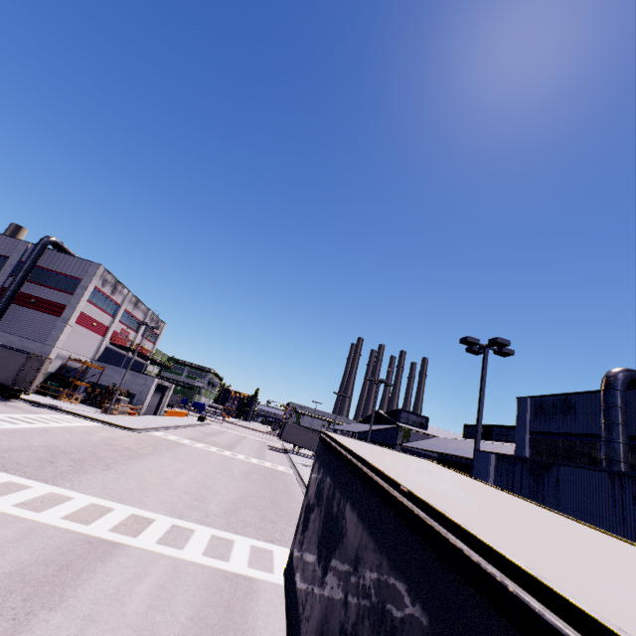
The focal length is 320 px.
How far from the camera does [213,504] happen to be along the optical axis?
14.4m

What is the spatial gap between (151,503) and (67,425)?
49.6ft

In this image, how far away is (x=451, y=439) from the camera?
135 feet

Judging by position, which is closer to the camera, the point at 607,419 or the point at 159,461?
the point at 607,419

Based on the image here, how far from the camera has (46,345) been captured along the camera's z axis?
32.9m

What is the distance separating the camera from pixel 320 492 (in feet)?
17.9

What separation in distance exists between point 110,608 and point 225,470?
57.6 ft

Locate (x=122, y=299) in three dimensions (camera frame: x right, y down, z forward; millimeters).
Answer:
(-26501, -2495, 43156)

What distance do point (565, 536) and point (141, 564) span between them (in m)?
9.54

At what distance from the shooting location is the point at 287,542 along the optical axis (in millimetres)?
12438

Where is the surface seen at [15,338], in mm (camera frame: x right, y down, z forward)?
(-31312, 2108, 32906)

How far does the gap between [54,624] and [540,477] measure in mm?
12600

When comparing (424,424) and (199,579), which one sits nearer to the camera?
(199,579)

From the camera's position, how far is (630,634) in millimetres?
1049

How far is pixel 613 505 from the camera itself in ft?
26.1

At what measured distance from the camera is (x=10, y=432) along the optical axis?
1656 centimetres

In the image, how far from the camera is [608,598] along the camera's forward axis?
4.42ft

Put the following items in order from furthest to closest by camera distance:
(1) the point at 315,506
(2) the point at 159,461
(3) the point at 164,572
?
(2) the point at 159,461, (3) the point at 164,572, (1) the point at 315,506

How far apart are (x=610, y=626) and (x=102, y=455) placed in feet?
71.0

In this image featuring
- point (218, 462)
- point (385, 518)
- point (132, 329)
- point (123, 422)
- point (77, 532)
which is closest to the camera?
point (385, 518)

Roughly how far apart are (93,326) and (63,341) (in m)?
4.77

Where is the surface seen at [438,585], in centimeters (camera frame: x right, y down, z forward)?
(70, 155, 184)

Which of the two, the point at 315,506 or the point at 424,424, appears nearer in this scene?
the point at 315,506
